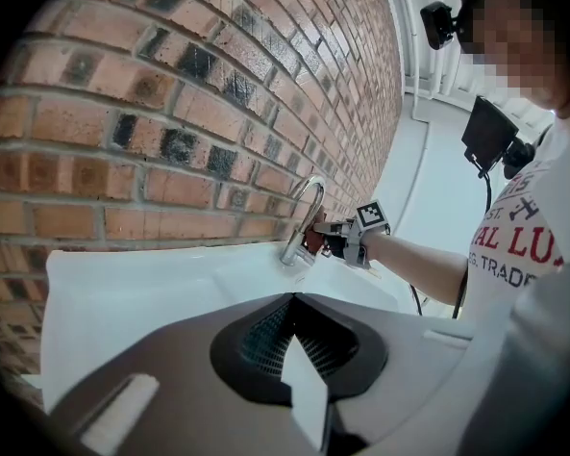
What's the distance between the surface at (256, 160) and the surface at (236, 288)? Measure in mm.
My estimate is 260 mm.
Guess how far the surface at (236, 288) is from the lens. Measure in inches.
It's 10.8 in away.
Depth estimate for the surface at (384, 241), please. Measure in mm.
282 mm.
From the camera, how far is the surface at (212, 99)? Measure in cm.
Looks like 15.9 cm.
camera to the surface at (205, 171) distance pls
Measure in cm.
Around 21.1 cm.
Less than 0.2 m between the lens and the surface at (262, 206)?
no
